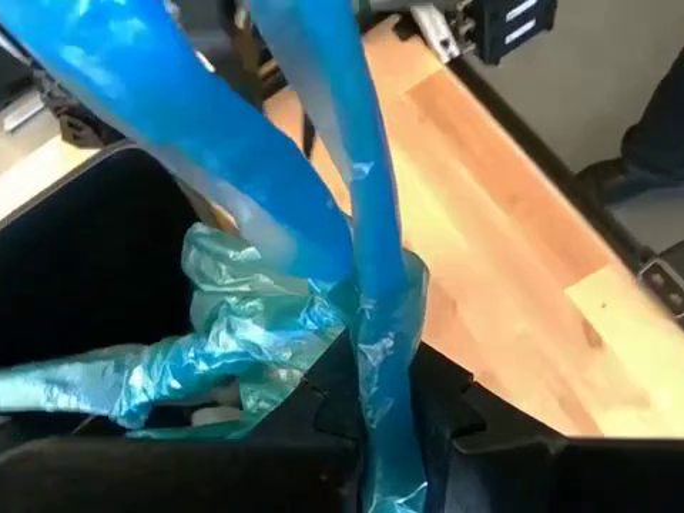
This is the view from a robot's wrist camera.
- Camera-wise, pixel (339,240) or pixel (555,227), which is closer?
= pixel (339,240)
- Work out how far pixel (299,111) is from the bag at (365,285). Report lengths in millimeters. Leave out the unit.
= 507
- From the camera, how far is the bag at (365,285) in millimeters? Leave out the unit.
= 82
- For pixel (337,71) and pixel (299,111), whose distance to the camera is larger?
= pixel (299,111)
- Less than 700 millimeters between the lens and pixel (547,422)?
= yes
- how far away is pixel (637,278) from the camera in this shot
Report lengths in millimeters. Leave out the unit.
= 385
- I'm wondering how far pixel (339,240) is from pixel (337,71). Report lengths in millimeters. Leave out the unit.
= 29
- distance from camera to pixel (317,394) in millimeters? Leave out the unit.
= 69
